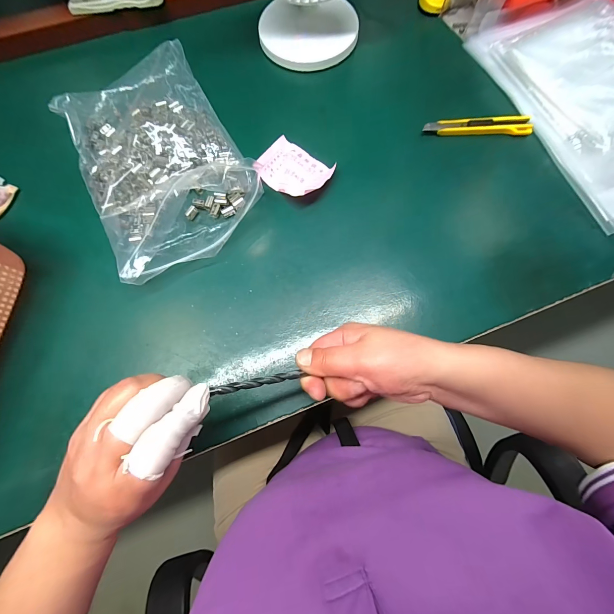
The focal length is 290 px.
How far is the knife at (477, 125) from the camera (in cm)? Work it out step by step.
Opposite edges: (424, 125), (532, 125)
Real span parallel to the image plane ≈ 13.0 cm
Span in pixels = 532 - 424 = 108 px
Distance = focal length * real span / span in pixels = 290 * 13.0 / 108 = 34.9 cm
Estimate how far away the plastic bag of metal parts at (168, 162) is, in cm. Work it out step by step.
Opposite edges: (134, 66), (212, 257)
Real span parallel to the image plane ≈ 24.4 cm
Span in pixels = sqrt((212 - 134)^2 + (257 - 66)^2) = 206 px
Distance = focal length * real span / span in pixels = 290 * 24.4 / 206 = 34.3 cm
